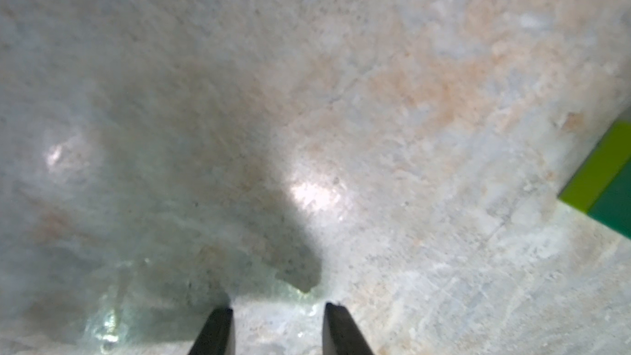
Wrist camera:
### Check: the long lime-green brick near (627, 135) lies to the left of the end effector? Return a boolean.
false

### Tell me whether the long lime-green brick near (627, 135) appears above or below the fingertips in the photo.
above

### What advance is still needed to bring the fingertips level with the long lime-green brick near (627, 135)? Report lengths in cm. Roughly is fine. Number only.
3

